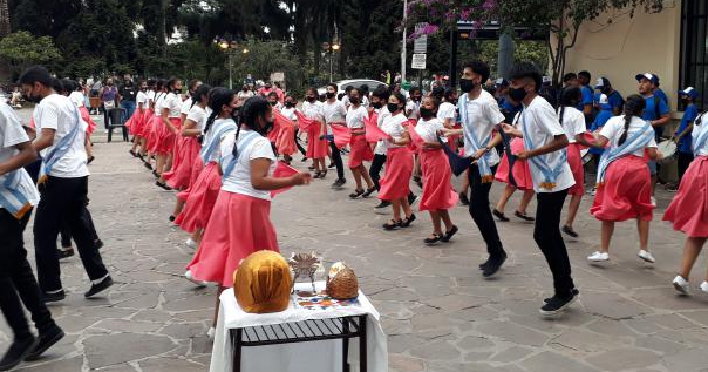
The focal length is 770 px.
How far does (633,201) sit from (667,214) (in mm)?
951

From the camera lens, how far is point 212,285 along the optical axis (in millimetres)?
6720

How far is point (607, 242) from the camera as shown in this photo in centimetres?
765

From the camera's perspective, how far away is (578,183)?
9.01 m

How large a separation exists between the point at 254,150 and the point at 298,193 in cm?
775

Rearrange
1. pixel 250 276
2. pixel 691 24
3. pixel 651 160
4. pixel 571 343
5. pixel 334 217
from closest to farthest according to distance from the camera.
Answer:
pixel 250 276
pixel 571 343
pixel 651 160
pixel 334 217
pixel 691 24

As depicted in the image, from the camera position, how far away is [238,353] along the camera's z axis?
3505mm

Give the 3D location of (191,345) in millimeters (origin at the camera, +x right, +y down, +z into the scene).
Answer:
(-1111, 1090, 5282)

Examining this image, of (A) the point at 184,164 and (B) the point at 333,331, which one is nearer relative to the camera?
(B) the point at 333,331

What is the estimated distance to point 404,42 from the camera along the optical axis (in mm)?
31372

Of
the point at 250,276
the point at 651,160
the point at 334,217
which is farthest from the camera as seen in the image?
the point at 334,217

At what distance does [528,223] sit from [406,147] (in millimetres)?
1923

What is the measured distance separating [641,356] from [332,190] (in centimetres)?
796

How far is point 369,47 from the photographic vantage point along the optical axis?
39.7 metres

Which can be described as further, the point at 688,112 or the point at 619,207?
the point at 688,112

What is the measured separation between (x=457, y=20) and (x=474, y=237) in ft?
20.8

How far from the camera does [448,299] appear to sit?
252 inches

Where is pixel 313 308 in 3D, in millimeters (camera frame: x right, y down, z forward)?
(-192, 576, 3661)

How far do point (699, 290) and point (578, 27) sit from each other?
8.34 metres

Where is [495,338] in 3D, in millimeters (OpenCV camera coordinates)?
(990, 1069, 5471)

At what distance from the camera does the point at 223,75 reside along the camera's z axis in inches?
1866

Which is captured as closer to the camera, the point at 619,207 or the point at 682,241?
the point at 619,207

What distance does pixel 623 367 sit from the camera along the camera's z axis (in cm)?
493
